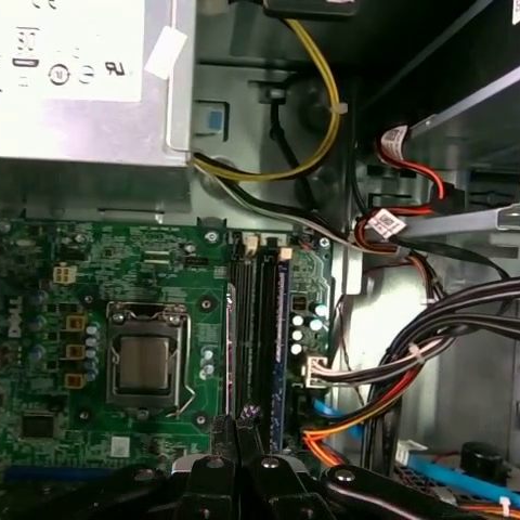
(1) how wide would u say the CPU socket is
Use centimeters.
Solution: 4.9
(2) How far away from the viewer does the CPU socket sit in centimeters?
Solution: 26.9
